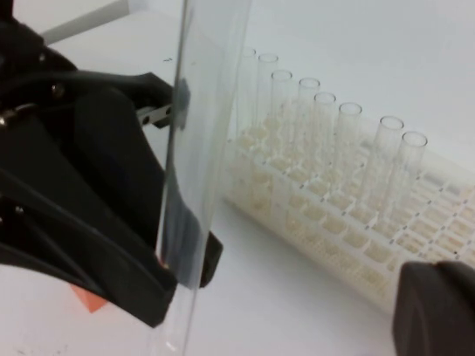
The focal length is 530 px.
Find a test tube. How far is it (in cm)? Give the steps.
Location: (349, 111)
Edges: (335, 145), (356, 148)
Size in pixels = √((356 − 335)² + (148 − 145)²) = 21 px
Actual size ≈ 1.6 cm
Distance from the camera = focal length × actual size / size in pixels = 530 × 1.6 / 21 = 40.4 cm
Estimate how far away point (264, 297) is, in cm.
40.5
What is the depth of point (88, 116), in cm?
18.1
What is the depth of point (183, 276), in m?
0.158
